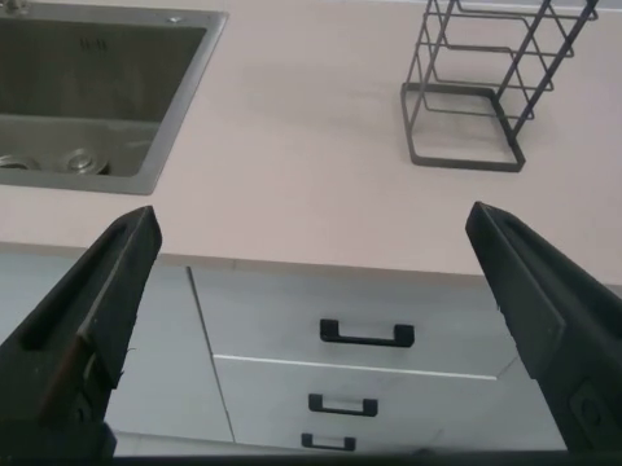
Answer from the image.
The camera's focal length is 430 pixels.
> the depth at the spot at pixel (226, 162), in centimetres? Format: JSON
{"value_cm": 44.7}
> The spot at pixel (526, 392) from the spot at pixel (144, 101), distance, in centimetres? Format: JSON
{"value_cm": 71.7}
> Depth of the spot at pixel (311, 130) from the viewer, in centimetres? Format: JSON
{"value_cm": 48.7}
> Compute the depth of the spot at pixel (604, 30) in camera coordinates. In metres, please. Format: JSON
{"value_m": 0.686}
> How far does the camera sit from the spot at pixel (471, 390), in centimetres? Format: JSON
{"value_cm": 59.0}
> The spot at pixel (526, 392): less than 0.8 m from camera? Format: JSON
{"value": true}
